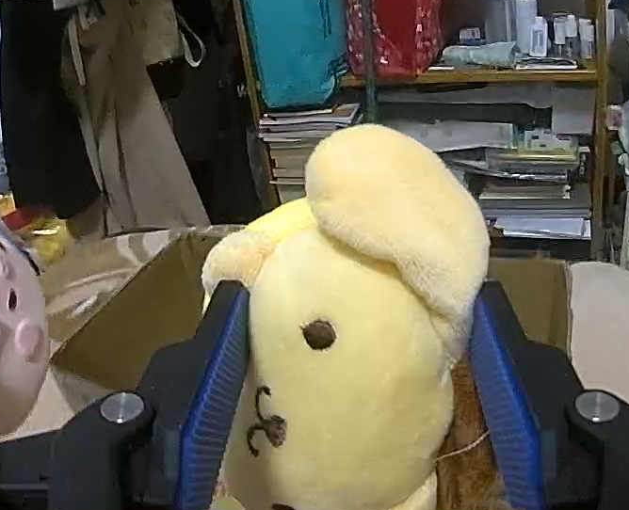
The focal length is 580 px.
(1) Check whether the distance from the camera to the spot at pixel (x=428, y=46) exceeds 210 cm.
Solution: No
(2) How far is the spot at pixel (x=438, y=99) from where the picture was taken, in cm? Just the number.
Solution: 106.7
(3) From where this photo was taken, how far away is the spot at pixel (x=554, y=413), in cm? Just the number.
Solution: 7.8
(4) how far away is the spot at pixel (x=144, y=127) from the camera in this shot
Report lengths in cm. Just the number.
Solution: 113.3
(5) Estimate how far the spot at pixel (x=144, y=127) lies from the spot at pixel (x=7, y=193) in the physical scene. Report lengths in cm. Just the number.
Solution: 34.1
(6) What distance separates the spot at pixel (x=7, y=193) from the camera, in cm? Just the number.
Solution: 111.6
